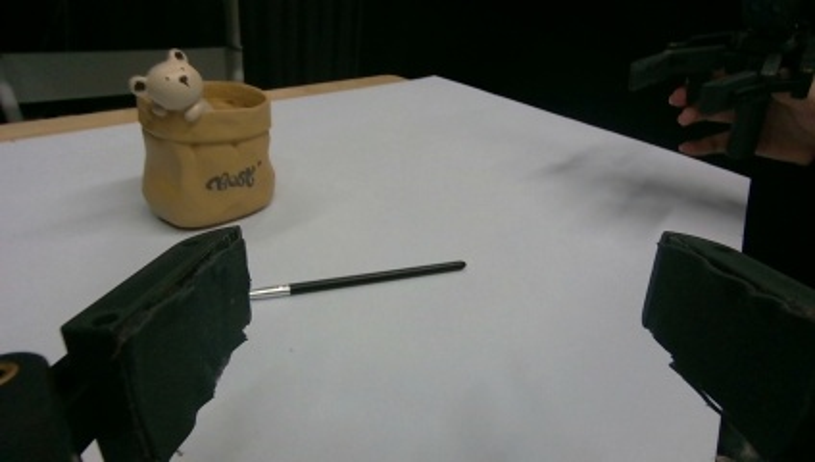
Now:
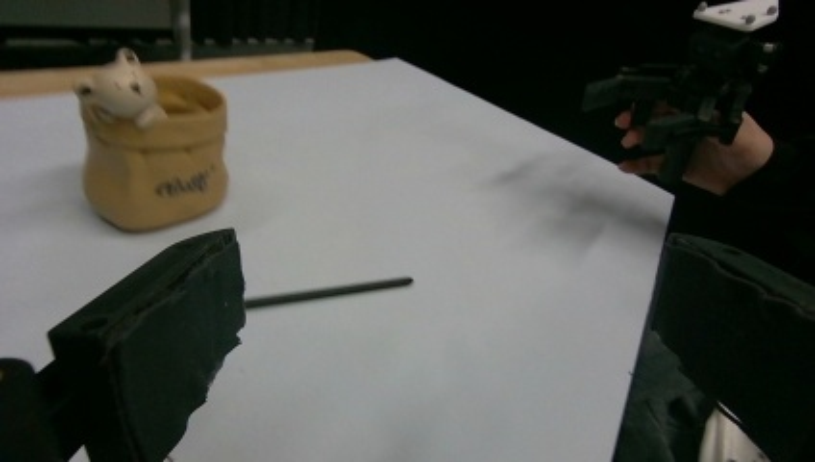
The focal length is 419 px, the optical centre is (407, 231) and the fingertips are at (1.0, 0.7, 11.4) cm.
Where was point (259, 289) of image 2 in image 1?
[307, 276]
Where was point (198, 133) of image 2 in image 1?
[244, 127]
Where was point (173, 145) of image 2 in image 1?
[221, 139]
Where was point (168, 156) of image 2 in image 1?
[216, 150]
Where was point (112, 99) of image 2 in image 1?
[163, 93]
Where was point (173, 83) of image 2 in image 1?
[222, 90]
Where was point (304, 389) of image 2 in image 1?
[354, 369]
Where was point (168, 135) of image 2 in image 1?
[215, 128]
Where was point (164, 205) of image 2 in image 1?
[214, 200]
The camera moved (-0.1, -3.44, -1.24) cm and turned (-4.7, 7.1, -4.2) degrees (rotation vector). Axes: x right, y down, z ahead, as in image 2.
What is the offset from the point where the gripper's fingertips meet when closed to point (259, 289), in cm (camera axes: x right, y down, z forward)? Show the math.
In image 1: (307, 276)
Lens distortion: small
Without the rotation = (307, 276) rotated by (4.7, -7.1, 4.2) degrees = (249, 233)
Parallax in y = 233 - 289 = -56 px
Pixels from centre = 233 - 231 = 2 px
Depth = (focal length * move down - pixels from centre * move ahead) / parallax = (419 * (-3.44) - 2 * (-1.24)) / (-56) = (-1441.36 - (-2.48)) / (-56) = -1438.88 / (-56) = 25.7 cm
Right of the camera = (x - centre x) * depth / focal length = (259 - 407) * 25.7 / 419 = -9.1 cm
Down from the camera = (y - centre y) * depth / focal length = (289 - 231) * 25.7 / 419 = 3.6 cm
Offset = (right, down, depth) - fingertips = (-9.1, 3.6, 25.7) - (1.0, 0.7, 11.4) = (-10.1, 2.9, 14.3) cm
Would the fingertips close on that exact spot? no
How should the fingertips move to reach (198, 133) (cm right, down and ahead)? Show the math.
In image 1: (244, 127)
Lens distortion: small
Without the rotation = (244, 127) rotated by (4.7, -7.1, 4.2) degrees = (186, 67)
Parallax in y = 67 - 133 = -66 px
Pixels from centre = 67 - 231 = -164 px
Depth = (focal length * move down - pixels from centre * move ahead) / parallax = (419 * (-3.44) - (-164) * (-1.24)) / (-66) = (-1441.36 - 203.36) / (-66) = -1644.72 / (-66) = 24.9 cm
Right of the camera = (x - centre x) * depth / focal length = (198 - 407) * 24.9 / 419 = -12.4 cm
Down from the camera = (y - centre y) * depth / focal length = (133 - 231) * 24.9 / 419 = -5.8 cm
Offset = (right, down, depth) - fingertips = (-12.4, -5.8, 24.9) - (1.0, 0.7, 11.4) = (-13.4, -6.5, 13.5) cm
Would the fingertips close on that exact spot? no
